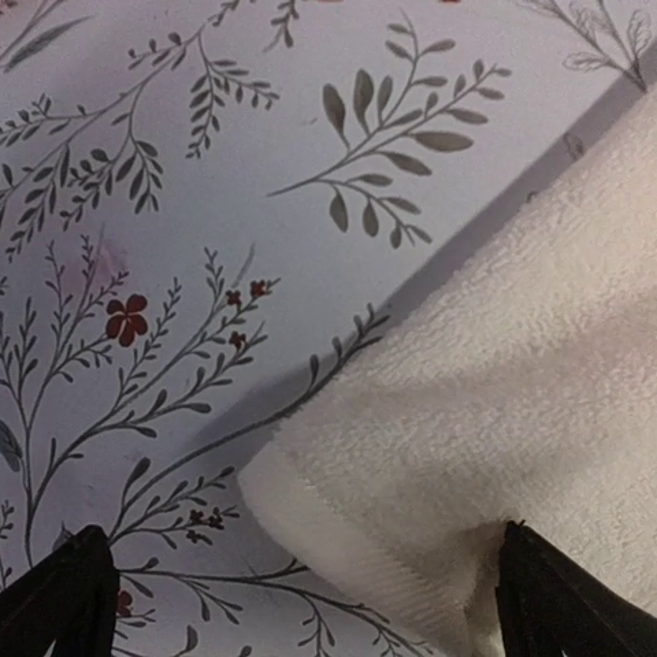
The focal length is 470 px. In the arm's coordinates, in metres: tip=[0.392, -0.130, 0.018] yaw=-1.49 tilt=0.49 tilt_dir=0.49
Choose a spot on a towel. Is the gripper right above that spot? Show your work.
Towel: pixel (560, 390)
Going straight down, the gripper lands at: (308, 554)
Offset right in the image: about 0.053 m
Offset up in the image: about 0.037 m
Image right, in the arm's axes = (cos(yaw), sin(yaw)) = (cos(-1.49), sin(-1.49)) = (0.081, -0.997)
Image up, in the arm's axes = (-sin(yaw), cos(yaw)) = (0.997, 0.081)
Move = offset right * image right + offset up * image up = 0.053 * (0.081, -0.997) + 0.037 * (0.997, 0.081) = (0.041, -0.050) m
New position = tip + move = (0.392, -0.130) + (0.041, -0.050) = (0.433, -0.180) m
Distance to move = sqrt(0.041^2 + (-0.050)^2) = 0.065 m
Lined up (within 0.02 m)? 0.065 >= 0.02, so no
